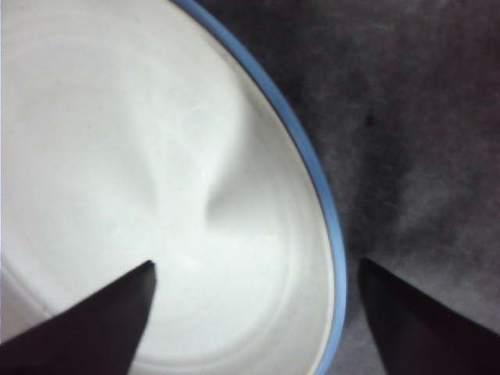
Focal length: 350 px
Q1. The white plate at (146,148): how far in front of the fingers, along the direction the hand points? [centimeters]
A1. 2.5 centimeters

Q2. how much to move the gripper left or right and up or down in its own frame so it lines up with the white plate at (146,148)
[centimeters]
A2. Left 4.2 centimeters, up 3.7 centimeters

